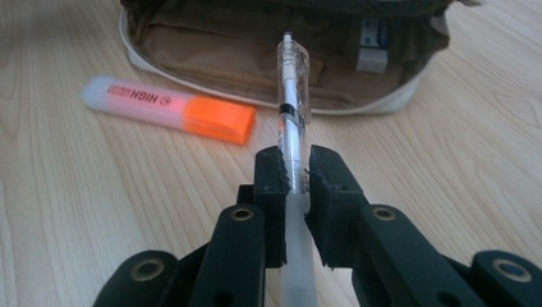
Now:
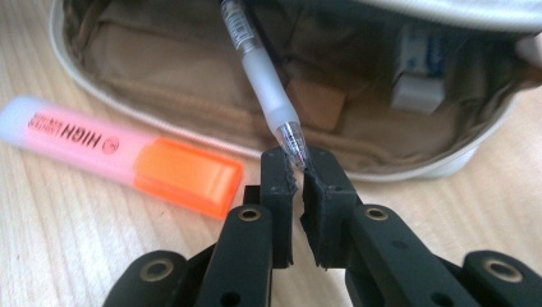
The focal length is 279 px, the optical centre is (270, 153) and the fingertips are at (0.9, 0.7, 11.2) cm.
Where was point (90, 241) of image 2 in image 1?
[149, 166]
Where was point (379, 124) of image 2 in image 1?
[347, 81]
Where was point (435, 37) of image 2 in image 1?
[382, 25]
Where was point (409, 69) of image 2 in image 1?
[366, 45]
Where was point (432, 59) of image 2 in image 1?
[380, 38]
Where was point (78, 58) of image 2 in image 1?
[138, 48]
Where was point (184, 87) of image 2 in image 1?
[213, 64]
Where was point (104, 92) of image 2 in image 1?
[159, 69]
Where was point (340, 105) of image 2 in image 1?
[320, 68]
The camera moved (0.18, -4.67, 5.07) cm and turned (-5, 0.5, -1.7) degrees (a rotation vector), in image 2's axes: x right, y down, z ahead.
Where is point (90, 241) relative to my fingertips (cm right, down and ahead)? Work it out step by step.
Same point in image 1: (149, 166)
Lens distortion: small
Without the rotation = (149, 166) rotated by (5, -0.5, 1.7) degrees = (146, 138)
Shift in y = 138 - 241 = -103 px
Pixels from centre = 138 - 153 = -15 px
Depth = (focal length × move down - pixels from centre × move ahead) / shift = (279 × (-4.67) - (-15) × 5.07) / (-103) = (-1302.93 - (-76.05)) / (-103) = -1226.88 / (-103) = 11.9 cm
Right of the camera = (x - centre x) × depth / focal length = (90 - 270) × 11.9 / 279 = -7.7 cm
Down from the camera = (y - centre y) × depth / focal length = (241 - 153) × 11.9 / 279 = 3.8 cm
From the fingertips = (right, down, depth) - fingertips = (-7.7, 3.8, 11.9) - (0.9, 0.7, 11.2) = (-8.6, 3.1, 0.7) cm
Is that point where the fingertips would close? no
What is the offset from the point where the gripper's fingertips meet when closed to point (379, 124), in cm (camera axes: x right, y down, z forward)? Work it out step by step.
Same point in image 1: (347, 81)
Lens distortion: small
Without the rotation = (347, 81) rotated by (5, -0.5, 1.7) degrees = (349, 57)
Shift in y = 57 - 124 = -67 px
Pixels from centre = 57 - 153 = -96 px
Depth = (focal length × move down - pixels from centre × move ahead) / shift = (279 × (-4.67) - (-96) × 5.07) / (-67) = (-1302.93 - (-486.72)) / (-67) = -816.21 / (-67) = 12.2 cm
Right of the camera = (x - centre x) × depth / focal length = (379 - 270) × 12.2 / 279 = 4.8 cm
Down from the camera = (y - centre y) × depth / focal length = (124 - 153) × 12.2 / 279 = -1.3 cm
From the fingertips = (right, down, depth) - fingertips = (4.8, -1.3, 12.2) - (0.9, 0.7, 11.2) = (3.9, -2.0, 1.0) cm
Is that point where the fingertips would close? maybe
